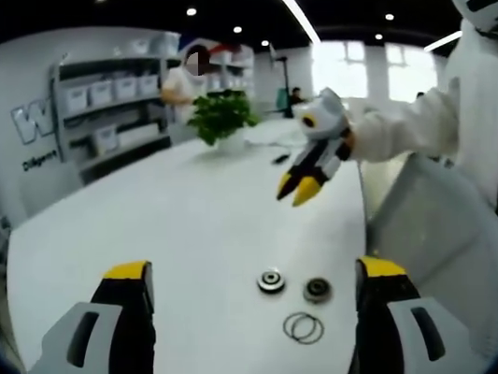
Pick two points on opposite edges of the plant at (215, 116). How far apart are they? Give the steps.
Real size ≈ 28.3 cm
Endpoints: (193, 127), (248, 101)
Size in pixels = √((248 - 193)² + (127 - 101)²) = 61 px
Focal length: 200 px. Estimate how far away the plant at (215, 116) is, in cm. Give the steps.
Depth = focal length · real size / size in pixels = 200 · 28.3 / 61 = 92.8 cm
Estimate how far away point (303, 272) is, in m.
0.295
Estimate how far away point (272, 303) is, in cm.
24.6
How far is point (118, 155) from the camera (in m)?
2.284
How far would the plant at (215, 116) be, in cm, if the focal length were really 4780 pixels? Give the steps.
Depth = focal length · real size / size in pixels = 4780 · 28.3 / 61 = 2217.6 cm
